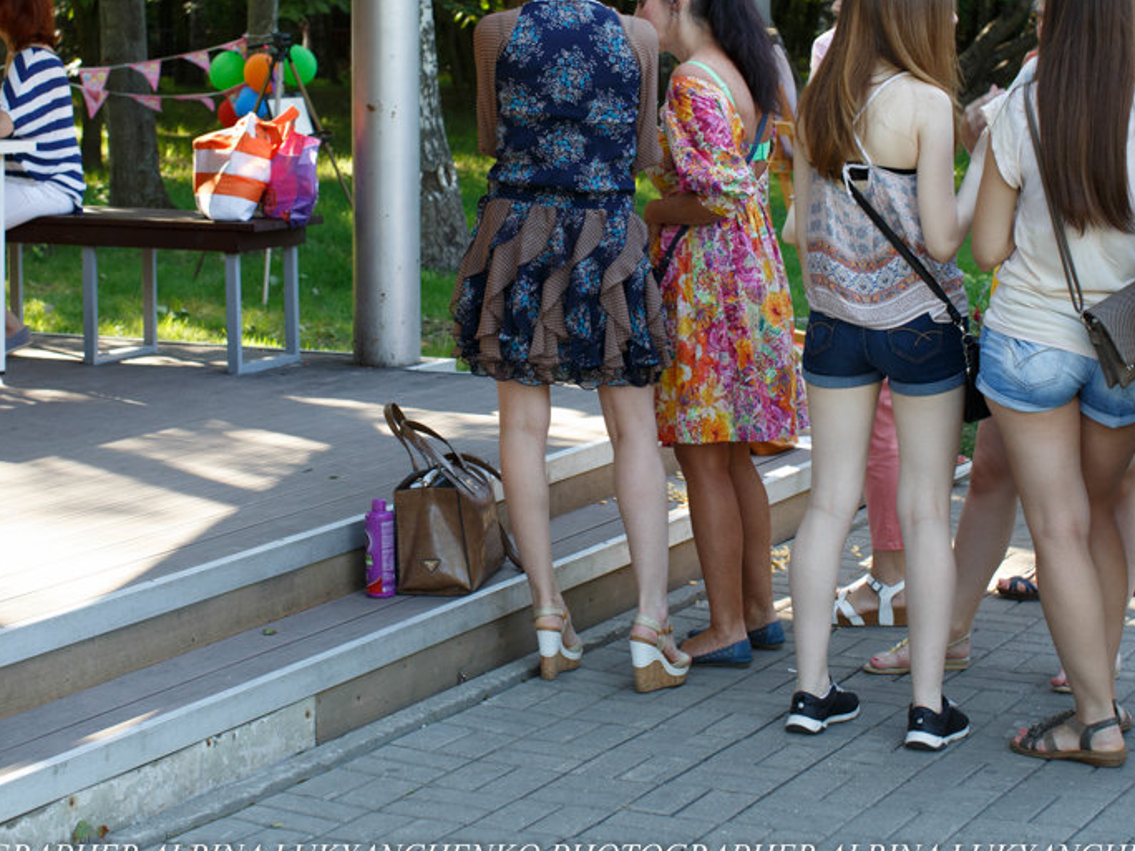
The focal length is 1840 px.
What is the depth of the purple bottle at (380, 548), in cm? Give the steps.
Opposite edges: (380, 499), (380, 598)
Actual size ≈ 28.2 cm
Size in the image = 598 − 499 = 99 px
Depth = focal length × actual size ÷ size in the image = 1840 × 28.2 ÷ 99 = 524.1 cm
